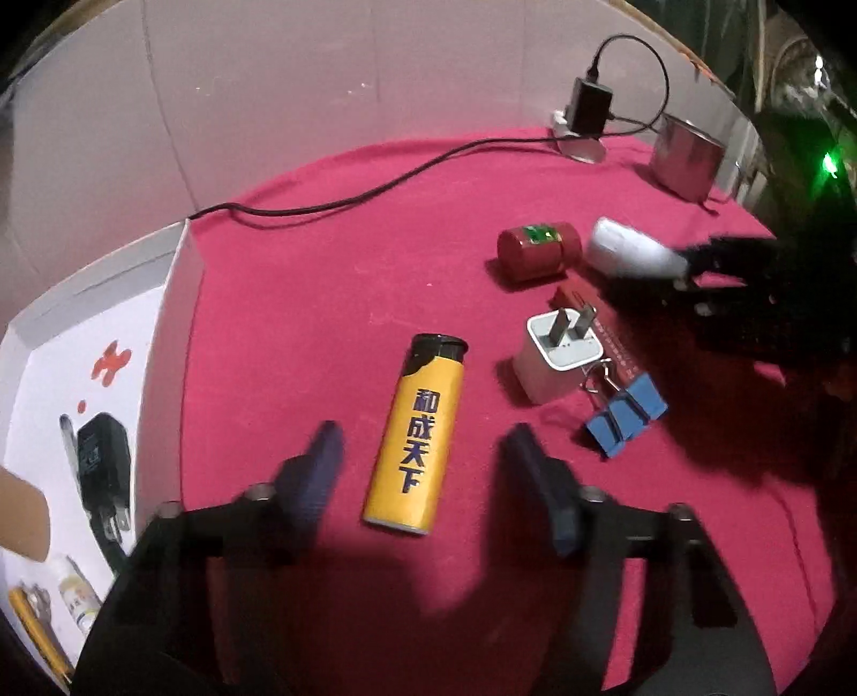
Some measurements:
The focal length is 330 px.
Suppose the blue binder clip and the yellow lighter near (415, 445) swapped positions. From the camera's view, which side of the blue binder clip would the yellow lighter sit on, left or right?
right
From the camera's view, which of left or right makes the statement 'the yellow lighter lies to the ___ of the blue binder clip' untrue?
right
